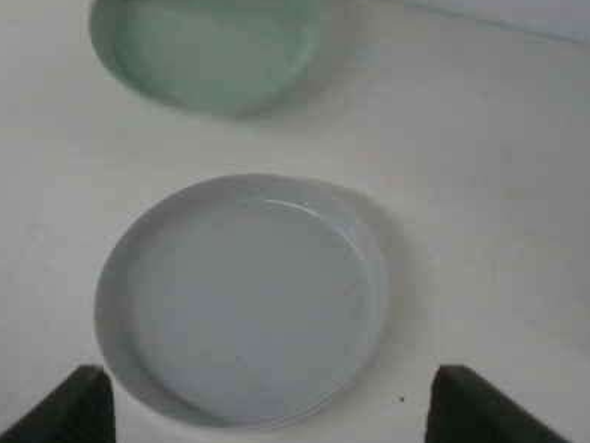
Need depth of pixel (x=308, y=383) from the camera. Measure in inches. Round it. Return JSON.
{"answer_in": 16}
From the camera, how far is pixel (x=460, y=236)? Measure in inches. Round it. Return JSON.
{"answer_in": 19}
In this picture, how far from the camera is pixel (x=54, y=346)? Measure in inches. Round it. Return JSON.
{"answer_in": 17}
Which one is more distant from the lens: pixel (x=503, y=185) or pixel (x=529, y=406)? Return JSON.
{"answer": "pixel (x=503, y=185)"}
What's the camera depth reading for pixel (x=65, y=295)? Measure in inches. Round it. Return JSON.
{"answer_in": 18}
